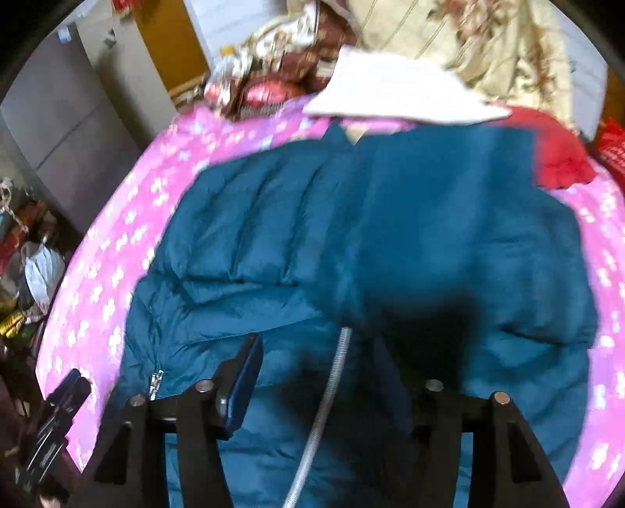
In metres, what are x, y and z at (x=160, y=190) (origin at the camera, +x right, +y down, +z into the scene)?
(-0.339, -0.190, 0.426)

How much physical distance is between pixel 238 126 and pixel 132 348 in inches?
22.54

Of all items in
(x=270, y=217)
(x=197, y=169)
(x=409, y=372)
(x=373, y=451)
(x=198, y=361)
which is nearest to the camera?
(x=409, y=372)

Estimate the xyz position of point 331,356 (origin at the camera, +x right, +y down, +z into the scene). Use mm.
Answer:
(13, 62, 182)

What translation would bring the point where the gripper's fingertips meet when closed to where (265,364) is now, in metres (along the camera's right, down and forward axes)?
(-0.041, 0.034, 0.054)

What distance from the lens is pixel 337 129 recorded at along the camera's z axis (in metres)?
0.34

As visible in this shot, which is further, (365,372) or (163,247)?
(163,247)

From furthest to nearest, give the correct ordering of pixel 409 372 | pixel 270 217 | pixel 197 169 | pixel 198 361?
pixel 197 169
pixel 270 217
pixel 198 361
pixel 409 372

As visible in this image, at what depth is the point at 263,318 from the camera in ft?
0.67

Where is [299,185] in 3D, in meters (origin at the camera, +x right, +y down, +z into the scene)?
(-0.017, -0.101, 0.249)

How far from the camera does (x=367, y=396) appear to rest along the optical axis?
0.528 ft

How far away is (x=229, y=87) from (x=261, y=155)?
1.858ft

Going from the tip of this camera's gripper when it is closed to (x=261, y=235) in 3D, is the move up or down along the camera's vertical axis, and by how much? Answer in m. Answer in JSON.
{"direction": "up", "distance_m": 0.076}

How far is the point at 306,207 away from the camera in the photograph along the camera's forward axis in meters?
0.23

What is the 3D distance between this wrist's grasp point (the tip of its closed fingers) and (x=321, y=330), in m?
0.06

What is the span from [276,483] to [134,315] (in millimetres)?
230

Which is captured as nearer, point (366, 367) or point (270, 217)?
point (366, 367)

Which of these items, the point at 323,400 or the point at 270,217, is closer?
the point at 323,400

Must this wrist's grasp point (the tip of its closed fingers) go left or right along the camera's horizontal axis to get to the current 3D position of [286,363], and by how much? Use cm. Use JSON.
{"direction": "left", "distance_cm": 2.4}

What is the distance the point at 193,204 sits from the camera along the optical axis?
0.26 m

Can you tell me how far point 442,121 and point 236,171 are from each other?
1.277 ft

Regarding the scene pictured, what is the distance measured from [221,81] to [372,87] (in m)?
0.55

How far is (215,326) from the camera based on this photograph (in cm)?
20.8

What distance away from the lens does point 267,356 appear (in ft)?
0.61

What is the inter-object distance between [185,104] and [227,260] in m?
0.85

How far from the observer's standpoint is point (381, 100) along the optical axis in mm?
380

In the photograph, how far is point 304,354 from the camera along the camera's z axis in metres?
0.18
